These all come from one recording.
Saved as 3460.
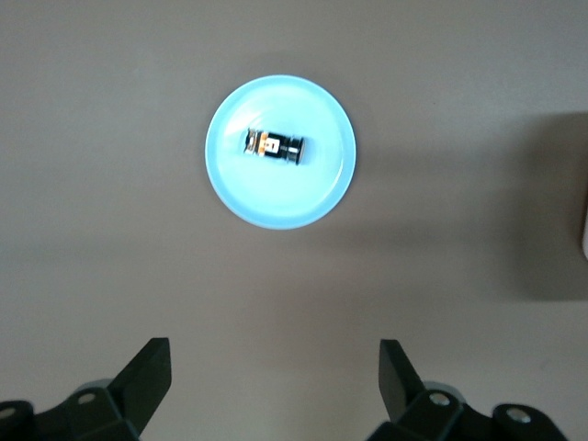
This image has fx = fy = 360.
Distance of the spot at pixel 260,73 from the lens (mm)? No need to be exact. 434
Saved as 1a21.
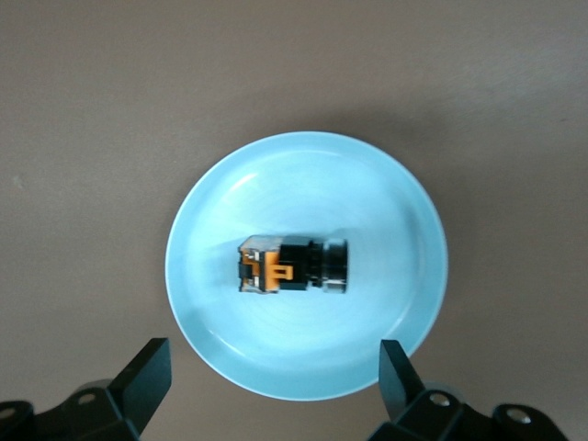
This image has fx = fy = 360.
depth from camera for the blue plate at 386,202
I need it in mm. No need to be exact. 237
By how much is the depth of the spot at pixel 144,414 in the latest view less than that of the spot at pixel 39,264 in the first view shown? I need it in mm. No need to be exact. 367
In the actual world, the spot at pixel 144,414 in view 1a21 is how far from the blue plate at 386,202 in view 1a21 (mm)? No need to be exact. 179
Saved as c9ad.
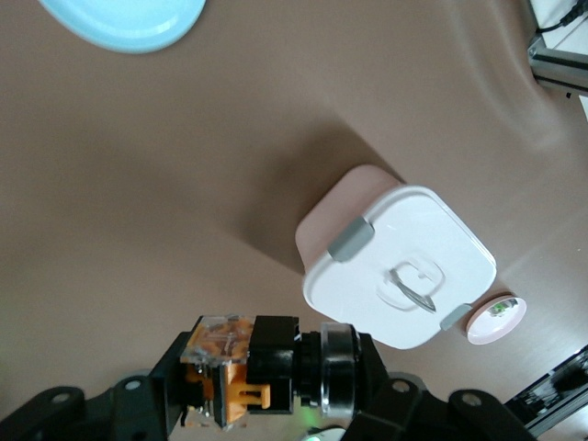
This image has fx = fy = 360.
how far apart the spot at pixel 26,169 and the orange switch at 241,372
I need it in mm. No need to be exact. 477
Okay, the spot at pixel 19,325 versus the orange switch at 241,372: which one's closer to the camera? orange switch at 241,372
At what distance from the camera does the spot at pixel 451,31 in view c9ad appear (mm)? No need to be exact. 515
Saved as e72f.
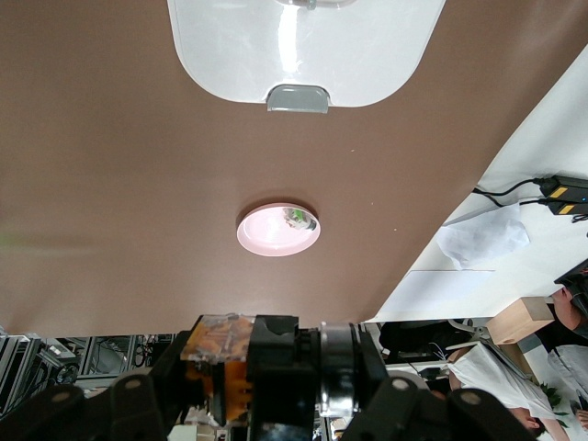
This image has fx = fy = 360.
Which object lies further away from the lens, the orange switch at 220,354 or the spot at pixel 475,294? spot at pixel 475,294
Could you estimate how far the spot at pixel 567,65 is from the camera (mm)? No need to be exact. 542
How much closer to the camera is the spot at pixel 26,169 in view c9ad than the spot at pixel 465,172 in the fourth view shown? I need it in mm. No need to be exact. 267
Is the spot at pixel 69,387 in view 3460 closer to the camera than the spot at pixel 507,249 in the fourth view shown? yes
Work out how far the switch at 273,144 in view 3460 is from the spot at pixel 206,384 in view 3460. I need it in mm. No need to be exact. 374
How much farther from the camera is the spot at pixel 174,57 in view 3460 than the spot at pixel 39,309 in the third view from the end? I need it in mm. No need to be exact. 176
